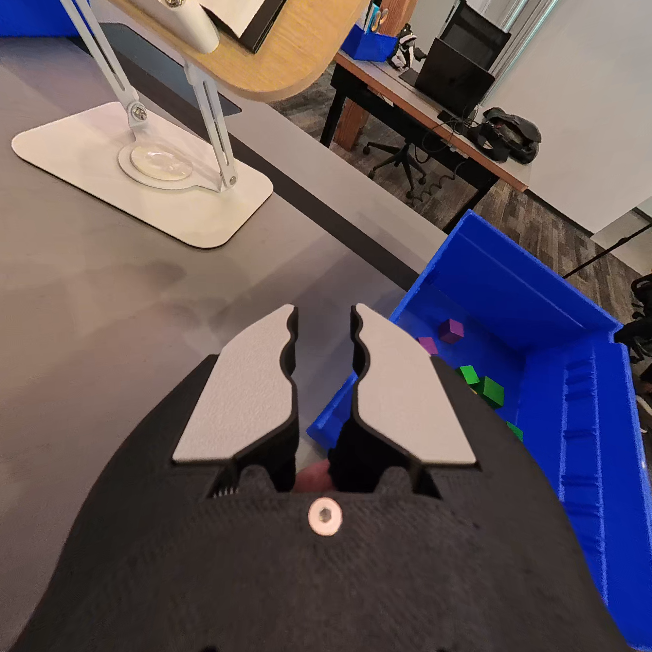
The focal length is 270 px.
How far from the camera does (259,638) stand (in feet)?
0.122

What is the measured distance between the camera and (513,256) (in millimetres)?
317

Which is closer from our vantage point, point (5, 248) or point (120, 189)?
point (5, 248)

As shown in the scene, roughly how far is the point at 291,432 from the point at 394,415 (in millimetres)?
28

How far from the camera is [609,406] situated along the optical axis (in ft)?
0.808

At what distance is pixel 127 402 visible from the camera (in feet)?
0.653

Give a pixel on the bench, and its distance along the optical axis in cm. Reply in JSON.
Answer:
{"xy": [88, 317], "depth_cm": 21.8}

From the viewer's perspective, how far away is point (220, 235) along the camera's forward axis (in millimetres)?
301

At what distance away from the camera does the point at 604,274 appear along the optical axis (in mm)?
3244

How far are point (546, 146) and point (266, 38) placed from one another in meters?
4.502

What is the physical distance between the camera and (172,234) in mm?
280

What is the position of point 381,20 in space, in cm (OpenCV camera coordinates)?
(24.0, -132.1, 118.3)

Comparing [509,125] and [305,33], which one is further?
[509,125]

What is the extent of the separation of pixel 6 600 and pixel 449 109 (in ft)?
6.215

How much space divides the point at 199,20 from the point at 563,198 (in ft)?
15.638

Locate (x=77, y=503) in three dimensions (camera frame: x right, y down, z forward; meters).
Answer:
(-0.150, 0.107, 0.165)

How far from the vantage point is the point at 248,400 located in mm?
77

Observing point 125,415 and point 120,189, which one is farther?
point 120,189
